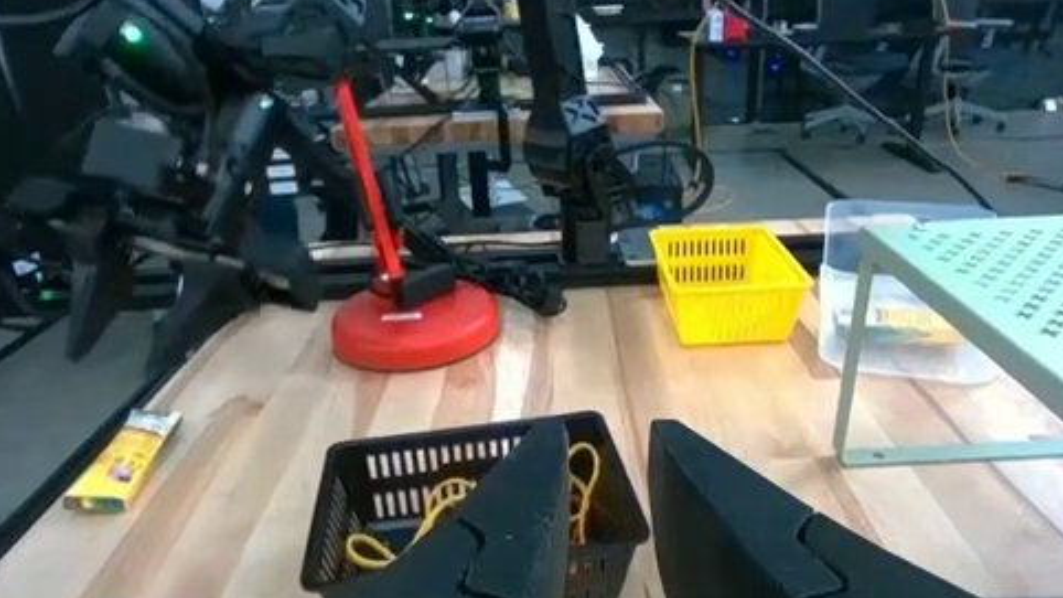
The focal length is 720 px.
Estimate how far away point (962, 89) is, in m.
3.946
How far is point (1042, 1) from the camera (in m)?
3.742
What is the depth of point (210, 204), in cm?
43.0
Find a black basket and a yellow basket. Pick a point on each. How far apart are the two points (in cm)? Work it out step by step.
Black basket: pixel (382, 468), depth ≈ 40.4 cm
Yellow basket: pixel (711, 254), depth ≈ 69.6 cm
Gap across the image ≈ 29.3 cm
Depth gap = 69.6 - 40.4 = 29.2 cm
Total distance = sqrt(gap across the image^2 + depth gap^2) = sqrt(29.3^2 + 29.2^2) = 41.4 cm
